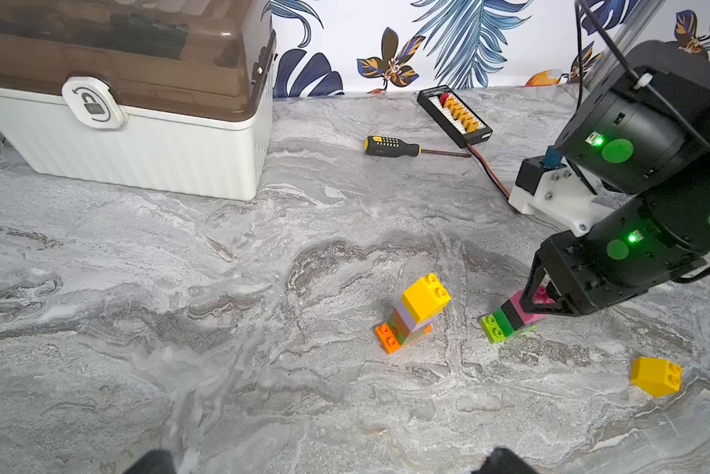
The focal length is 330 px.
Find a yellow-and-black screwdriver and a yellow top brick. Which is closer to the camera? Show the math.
Yellow-and-black screwdriver: pixel (379, 145), depth ≈ 54.0 cm
Yellow top brick: pixel (426, 297), depth ≈ 32.7 cm
Comparison: 32.7 < 54.0
Closer to the camera: yellow top brick
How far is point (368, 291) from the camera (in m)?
0.428
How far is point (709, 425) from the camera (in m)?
0.384
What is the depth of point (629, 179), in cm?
22.2
